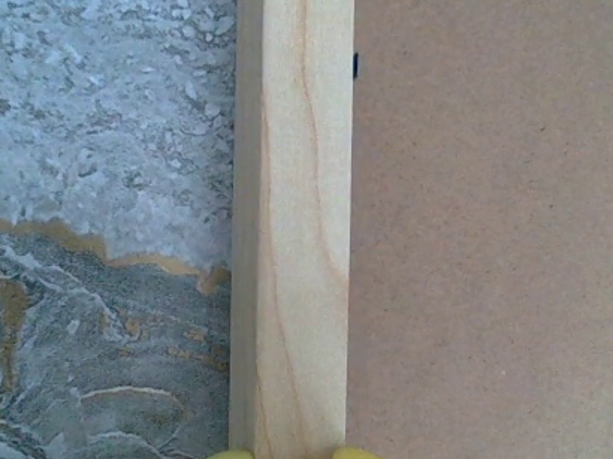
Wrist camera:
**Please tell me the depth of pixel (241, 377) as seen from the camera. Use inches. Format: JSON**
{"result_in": 3.6}

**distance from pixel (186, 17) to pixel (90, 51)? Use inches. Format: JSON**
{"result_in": 0.7}

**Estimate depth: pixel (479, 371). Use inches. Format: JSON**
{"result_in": 4.5}

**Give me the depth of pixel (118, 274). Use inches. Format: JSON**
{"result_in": 3.6}

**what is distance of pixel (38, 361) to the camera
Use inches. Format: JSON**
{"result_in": 3.4}

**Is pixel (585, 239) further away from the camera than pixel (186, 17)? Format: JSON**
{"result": true}

